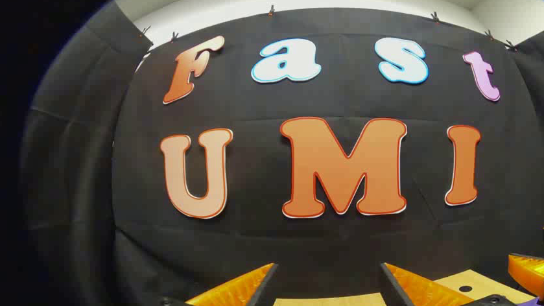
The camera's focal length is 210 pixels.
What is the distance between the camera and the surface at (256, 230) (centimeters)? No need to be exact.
64 cm
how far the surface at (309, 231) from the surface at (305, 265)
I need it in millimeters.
152 mm
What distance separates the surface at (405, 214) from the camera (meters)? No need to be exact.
0.53 m
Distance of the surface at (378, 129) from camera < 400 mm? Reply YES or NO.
NO
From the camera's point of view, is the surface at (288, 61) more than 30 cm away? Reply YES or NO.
YES
